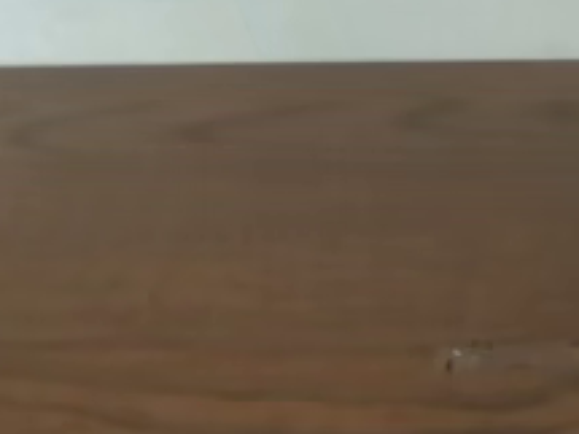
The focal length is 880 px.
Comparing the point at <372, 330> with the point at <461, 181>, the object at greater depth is the point at <461, 181>.
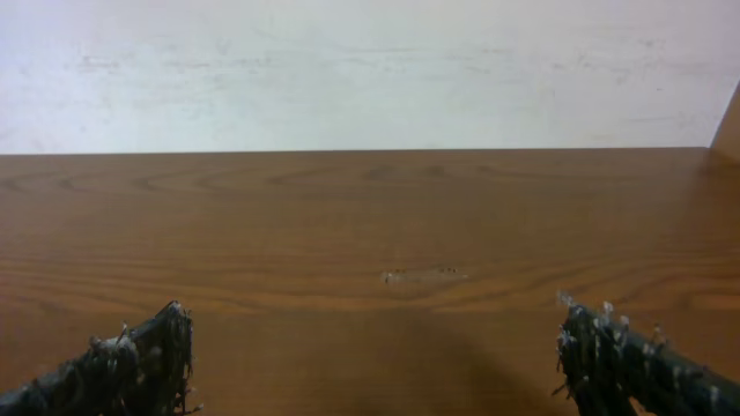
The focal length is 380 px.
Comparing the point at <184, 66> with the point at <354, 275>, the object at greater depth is the point at <184, 66>.
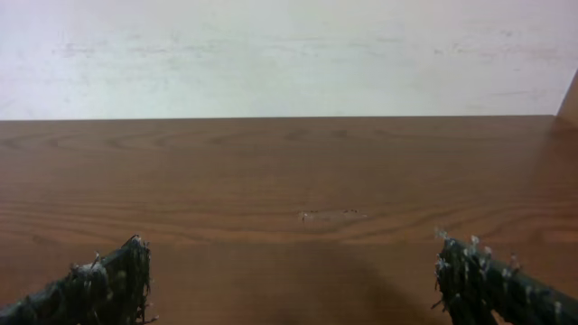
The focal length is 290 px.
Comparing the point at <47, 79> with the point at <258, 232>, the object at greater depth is the point at <47, 79>.
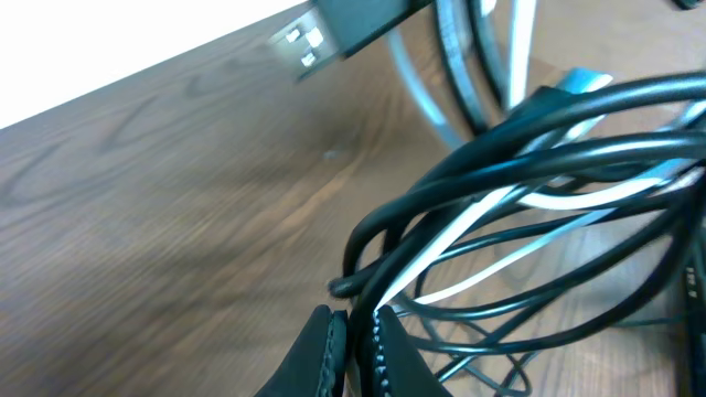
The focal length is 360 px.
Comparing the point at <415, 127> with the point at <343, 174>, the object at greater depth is the point at <415, 127>.
